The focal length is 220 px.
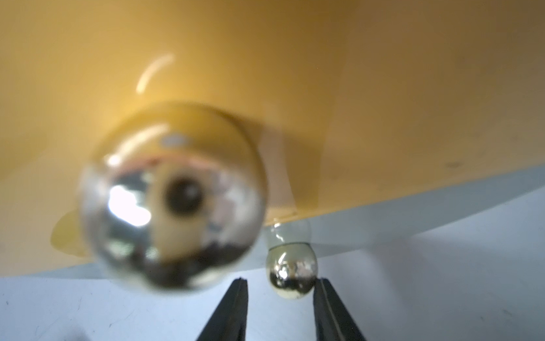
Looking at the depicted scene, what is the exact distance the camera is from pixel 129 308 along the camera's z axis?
0.170 meters

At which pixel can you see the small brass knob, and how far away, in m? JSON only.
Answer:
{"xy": [291, 272], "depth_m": 0.089}

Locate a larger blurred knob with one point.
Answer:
[171,197]

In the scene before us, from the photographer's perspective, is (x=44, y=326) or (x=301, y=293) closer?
(x=301, y=293)

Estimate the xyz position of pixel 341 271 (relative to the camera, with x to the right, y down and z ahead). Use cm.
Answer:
(4.5, 6.1, 14.3)

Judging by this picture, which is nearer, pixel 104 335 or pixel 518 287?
pixel 518 287

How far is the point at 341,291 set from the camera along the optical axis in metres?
0.138

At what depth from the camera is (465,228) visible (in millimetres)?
135

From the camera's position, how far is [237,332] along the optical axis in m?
0.082

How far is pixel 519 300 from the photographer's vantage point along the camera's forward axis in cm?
11.5

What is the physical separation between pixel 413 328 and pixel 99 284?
8.96 inches

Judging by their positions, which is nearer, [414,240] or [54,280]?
[414,240]

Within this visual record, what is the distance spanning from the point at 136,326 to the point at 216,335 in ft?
0.461

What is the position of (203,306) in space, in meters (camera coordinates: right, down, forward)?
(-0.047, 0.087, 0.156)

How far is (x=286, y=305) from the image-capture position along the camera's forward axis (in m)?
0.143

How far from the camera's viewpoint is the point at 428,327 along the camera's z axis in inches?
4.74

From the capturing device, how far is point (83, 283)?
0.190 meters

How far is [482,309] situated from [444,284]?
18mm

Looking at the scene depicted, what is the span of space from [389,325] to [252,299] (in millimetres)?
83
